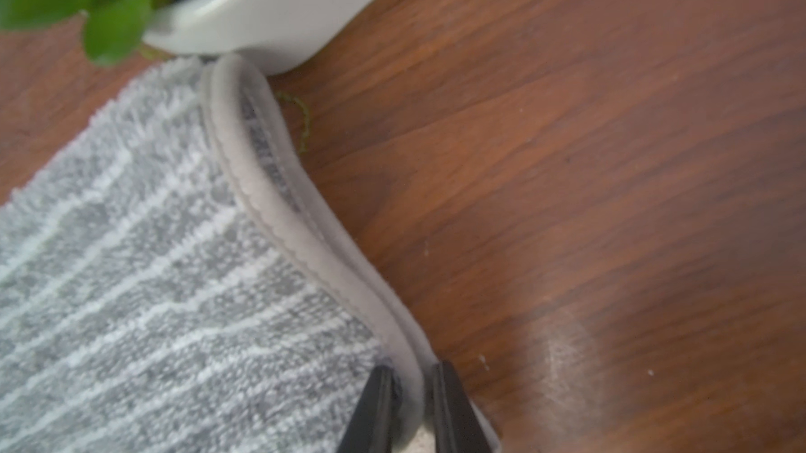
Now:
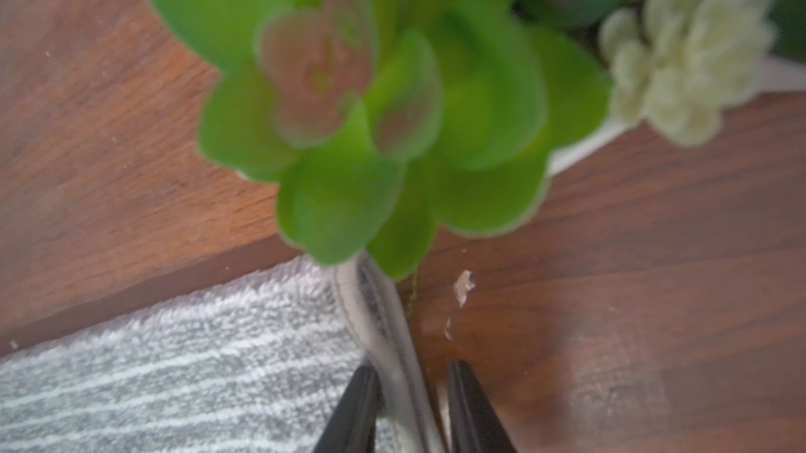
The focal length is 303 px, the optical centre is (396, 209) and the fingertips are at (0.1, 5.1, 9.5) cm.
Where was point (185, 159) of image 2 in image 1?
[26, 107]
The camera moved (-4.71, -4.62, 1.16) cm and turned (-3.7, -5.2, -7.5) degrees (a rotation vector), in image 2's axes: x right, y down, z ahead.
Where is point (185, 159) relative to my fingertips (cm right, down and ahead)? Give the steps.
Match in image 1: (26, 107)
Lens distortion: small
Without the rotation = (26, 107) rotated by (3.7, 5.2, 7.5) degrees = (95, 53)
Parallax in y = 53 - 159 = -106 px
Pixels from centre = 53 - 209 = -156 px
Depth = (focal length · move down - pixels from centre · move ahead) / parallax = (303 · (-4.62) - (-156) · 1.16) / (-106) = (-1399.86 - (-180.96)) / (-106) = -1218.9 / (-106) = 11.5 cm
Right of the camera = (x - centre x) · depth / focal length = (185 - 396) · 11.5 / 303 = -8.0 cm
Down from the camera = (y - centre y) · depth / focal length = (159 - 209) · 11.5 / 303 = -1.9 cm
Offset = (right, down, depth) - fingertips = (-8.0, -1.9, 11.5) - (0.1, 5.1, 9.5) = (-8.1, -7.0, 2.0) cm
Is that point where the fingertips would close? no
